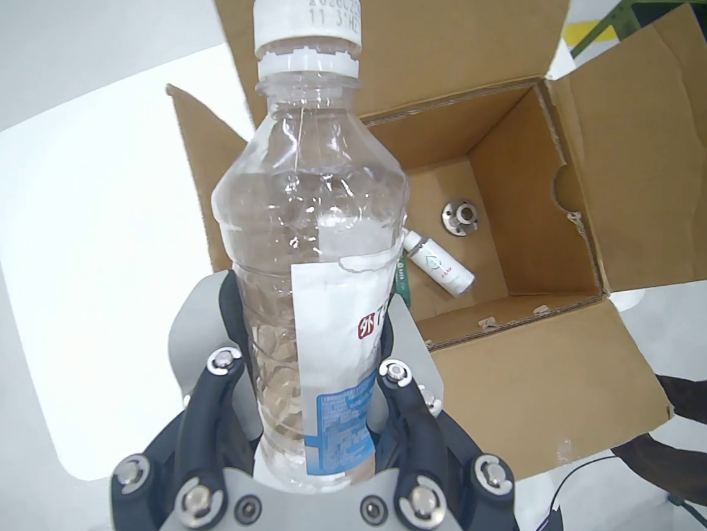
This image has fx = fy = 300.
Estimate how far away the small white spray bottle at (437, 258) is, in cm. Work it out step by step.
Real size ≈ 4.2 cm
Edge pixels: (425, 273), (445, 249)
Size in the image = √((445 − 425)² + (273 − 249)²) = 31 px
Distance = focal length × real size / size in the image = 300 × 4.2 / 31 = 40.6 cm
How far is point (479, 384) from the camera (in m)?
0.259
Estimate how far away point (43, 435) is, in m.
1.038
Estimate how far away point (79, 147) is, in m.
0.451
